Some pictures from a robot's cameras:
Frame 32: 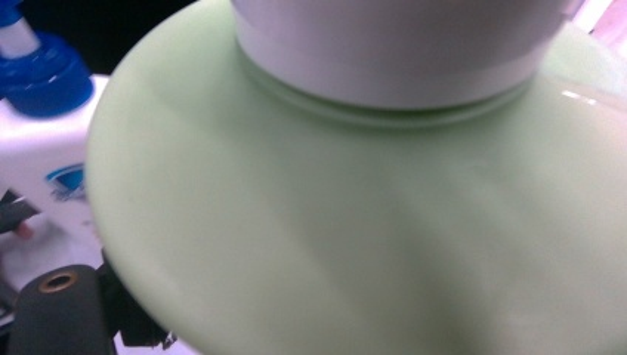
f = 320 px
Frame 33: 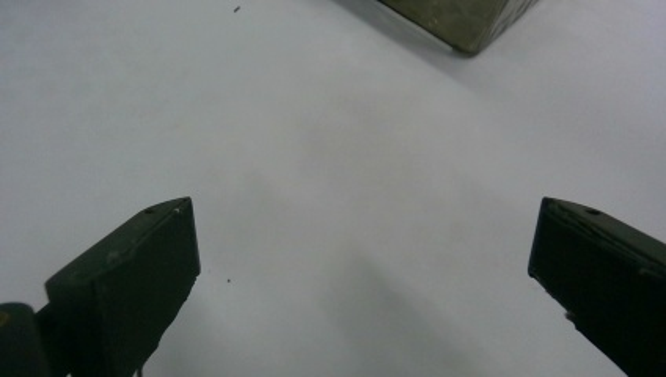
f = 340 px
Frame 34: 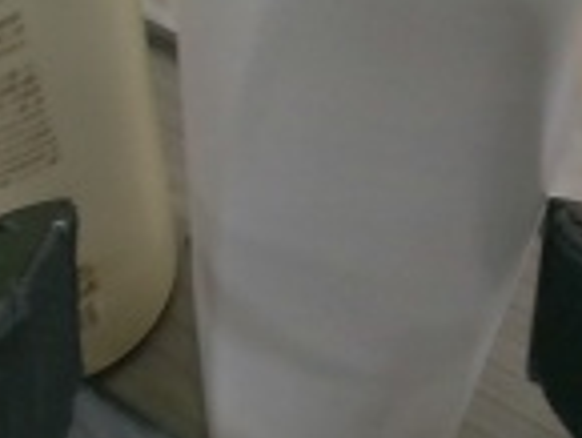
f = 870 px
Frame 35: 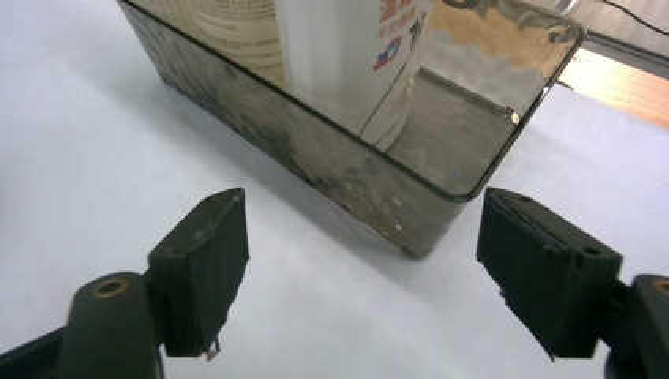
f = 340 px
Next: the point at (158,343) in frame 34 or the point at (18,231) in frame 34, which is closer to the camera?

point at (18,231) in frame 34

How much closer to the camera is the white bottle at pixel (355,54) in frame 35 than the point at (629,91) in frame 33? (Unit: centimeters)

5.9

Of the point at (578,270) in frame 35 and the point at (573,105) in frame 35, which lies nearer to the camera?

point at (578,270) in frame 35

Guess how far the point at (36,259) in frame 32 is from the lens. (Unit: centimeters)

30.7

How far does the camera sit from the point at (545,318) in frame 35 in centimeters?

7.4

